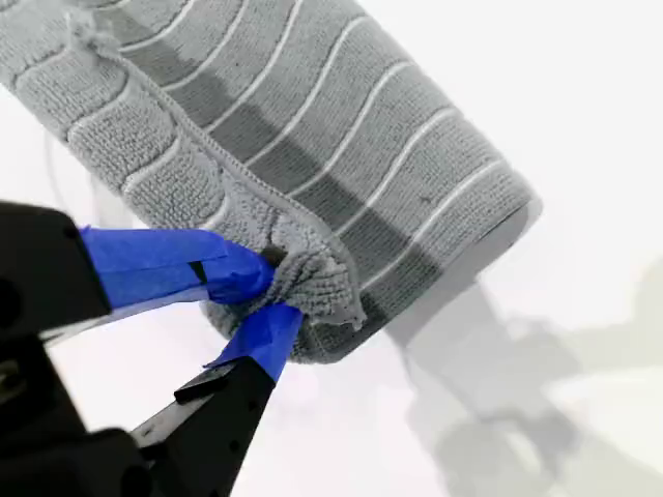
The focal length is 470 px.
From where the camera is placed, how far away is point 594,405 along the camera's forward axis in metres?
0.18

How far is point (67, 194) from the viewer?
31.6 cm

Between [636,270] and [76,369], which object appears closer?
[636,270]

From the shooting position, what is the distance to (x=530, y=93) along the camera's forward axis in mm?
169

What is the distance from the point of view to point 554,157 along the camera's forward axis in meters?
0.17

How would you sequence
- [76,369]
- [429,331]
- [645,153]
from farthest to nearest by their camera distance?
[76,369], [429,331], [645,153]

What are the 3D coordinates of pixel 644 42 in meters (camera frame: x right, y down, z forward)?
(0.100, -0.066, 0.151)

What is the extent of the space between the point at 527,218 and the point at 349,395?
0.12 metres

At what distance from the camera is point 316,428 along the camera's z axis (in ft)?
0.81

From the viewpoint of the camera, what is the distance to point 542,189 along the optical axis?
0.17m

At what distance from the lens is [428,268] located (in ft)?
0.57

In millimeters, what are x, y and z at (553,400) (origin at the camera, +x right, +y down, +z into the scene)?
(88, 61, 189)

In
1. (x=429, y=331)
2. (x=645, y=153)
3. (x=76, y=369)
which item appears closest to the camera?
(x=645, y=153)

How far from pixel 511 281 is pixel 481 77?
7.9cm

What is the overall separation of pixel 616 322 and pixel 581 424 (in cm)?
4.4

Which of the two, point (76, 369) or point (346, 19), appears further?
point (76, 369)

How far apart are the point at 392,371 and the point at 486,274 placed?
65mm

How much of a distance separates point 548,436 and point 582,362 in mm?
35

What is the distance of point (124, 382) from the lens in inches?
12.06

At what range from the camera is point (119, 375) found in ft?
1.01

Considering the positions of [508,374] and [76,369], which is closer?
[508,374]

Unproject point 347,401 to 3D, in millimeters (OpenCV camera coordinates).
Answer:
(6, 77, 234)

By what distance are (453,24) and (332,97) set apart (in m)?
0.05
